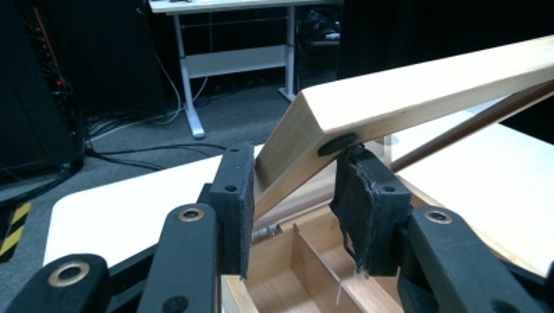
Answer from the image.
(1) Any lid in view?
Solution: Yes.
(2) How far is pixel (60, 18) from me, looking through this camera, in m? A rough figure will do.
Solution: 1.6
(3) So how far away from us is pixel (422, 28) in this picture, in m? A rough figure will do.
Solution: 1.5
